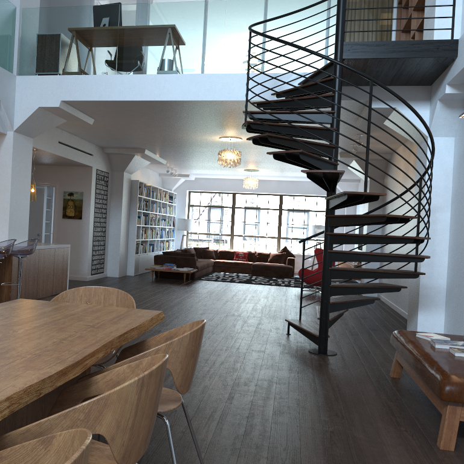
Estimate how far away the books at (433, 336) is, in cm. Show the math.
Endpoints: (416, 336), (448, 337)
Actual span ≈ 26.8 cm
Apparent span = √((448 - 416)² + (337 - 336)²) = 32 px
Focal length ≈ 540 px
Depth = focal length · actual span / apparent span = 540 · 26.8 / 32 = 452.2 cm
